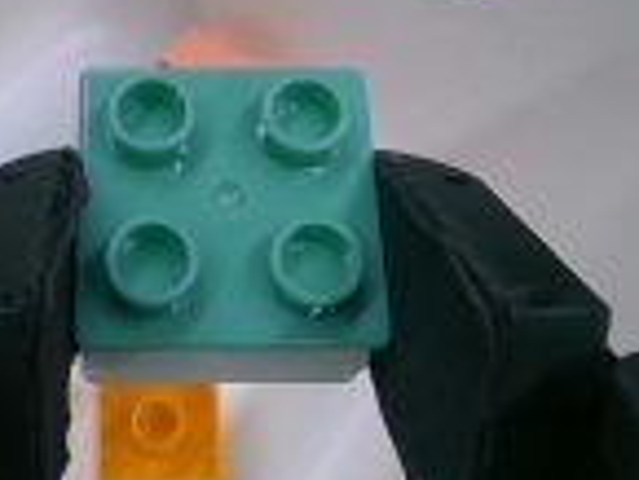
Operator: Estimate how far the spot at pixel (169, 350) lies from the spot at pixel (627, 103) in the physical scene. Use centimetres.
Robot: 17 centimeters.
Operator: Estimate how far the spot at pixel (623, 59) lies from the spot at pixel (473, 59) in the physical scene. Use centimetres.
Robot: 4 centimeters.
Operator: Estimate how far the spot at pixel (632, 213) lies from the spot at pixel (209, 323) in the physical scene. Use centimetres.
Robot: 14 centimeters.
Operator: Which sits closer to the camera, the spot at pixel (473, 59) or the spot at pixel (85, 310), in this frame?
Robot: The spot at pixel (85, 310).
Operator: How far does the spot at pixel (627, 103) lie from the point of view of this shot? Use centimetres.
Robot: 23 centimeters.
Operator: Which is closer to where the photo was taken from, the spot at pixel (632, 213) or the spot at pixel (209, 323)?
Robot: The spot at pixel (209, 323).
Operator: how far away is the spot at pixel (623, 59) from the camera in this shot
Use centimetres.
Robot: 23 centimeters.
